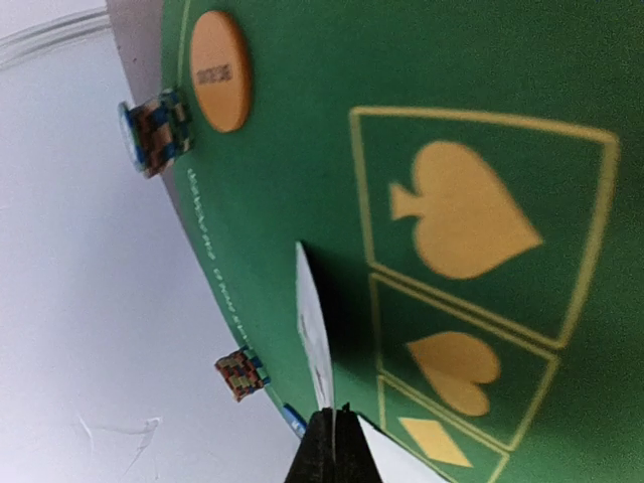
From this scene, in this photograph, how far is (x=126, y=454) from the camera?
29.2 cm

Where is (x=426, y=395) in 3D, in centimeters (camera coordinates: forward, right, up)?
(10.0, 3.1, -4.7)

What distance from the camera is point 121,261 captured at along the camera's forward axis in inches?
12.90

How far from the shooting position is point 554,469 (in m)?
0.066

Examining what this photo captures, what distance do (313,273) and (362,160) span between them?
0.055m

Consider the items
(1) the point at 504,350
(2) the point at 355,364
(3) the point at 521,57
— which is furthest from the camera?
(2) the point at 355,364

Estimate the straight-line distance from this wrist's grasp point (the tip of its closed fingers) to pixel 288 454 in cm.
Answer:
37.5

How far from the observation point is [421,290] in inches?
3.26

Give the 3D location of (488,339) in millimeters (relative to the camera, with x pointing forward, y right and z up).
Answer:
(71, 36, -20)

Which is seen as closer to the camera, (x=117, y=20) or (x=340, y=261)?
(x=340, y=261)

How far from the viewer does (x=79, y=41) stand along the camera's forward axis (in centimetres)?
31.0

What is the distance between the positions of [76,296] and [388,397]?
0.348 meters

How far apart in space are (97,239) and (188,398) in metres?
0.209

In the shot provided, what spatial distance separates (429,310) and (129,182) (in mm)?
379

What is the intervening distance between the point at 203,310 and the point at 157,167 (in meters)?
0.247

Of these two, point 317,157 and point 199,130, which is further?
point 199,130

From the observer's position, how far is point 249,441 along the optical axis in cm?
37.0

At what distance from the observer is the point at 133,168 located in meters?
0.346

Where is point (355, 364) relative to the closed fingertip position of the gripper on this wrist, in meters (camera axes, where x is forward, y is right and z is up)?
(0.036, 0.009, 0.007)

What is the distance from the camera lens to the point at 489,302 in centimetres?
6.7

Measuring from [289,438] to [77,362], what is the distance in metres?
0.278

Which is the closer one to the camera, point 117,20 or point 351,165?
point 351,165

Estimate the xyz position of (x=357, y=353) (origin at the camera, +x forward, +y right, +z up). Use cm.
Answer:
(12.4, 1.0, -3.9)

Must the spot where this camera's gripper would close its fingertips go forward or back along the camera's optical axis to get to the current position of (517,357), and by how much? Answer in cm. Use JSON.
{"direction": "back", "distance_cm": 2.8}

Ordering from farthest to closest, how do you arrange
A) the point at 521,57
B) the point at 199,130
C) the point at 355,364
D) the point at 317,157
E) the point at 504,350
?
the point at 199,130
the point at 355,364
the point at 317,157
the point at 504,350
the point at 521,57

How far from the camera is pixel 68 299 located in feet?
0.954

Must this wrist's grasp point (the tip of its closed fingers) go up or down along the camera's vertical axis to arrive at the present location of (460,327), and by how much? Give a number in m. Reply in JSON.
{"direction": "up", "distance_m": 0.034}
